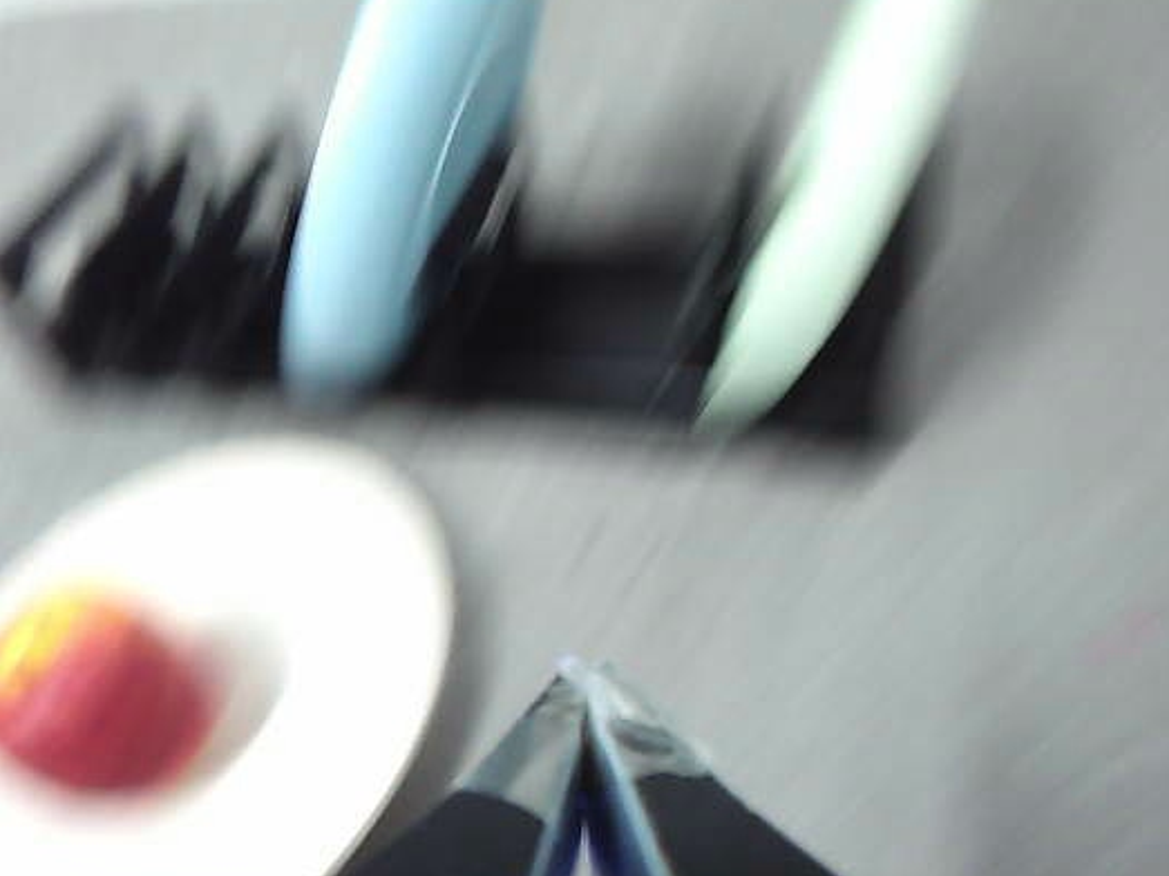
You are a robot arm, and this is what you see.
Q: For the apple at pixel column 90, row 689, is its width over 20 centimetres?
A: no
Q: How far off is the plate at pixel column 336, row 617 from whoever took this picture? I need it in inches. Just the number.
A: 14.8
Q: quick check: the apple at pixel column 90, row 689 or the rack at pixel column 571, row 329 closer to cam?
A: apple
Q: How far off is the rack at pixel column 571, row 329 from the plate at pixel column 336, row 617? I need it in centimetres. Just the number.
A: 17.6
